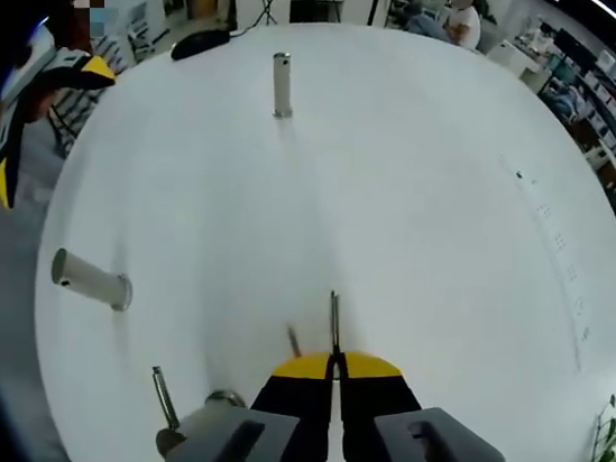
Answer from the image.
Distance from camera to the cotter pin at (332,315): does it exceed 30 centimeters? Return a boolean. false
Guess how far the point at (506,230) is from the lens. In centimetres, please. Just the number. 16.2
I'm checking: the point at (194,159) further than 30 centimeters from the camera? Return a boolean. false
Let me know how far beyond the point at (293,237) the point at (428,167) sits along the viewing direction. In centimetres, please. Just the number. 3.3
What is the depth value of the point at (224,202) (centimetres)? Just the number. 16.3
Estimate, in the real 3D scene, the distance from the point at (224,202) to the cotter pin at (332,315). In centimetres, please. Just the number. 10.6
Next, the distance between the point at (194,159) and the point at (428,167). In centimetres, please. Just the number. 20.2
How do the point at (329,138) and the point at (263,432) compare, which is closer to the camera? point at (263,432)
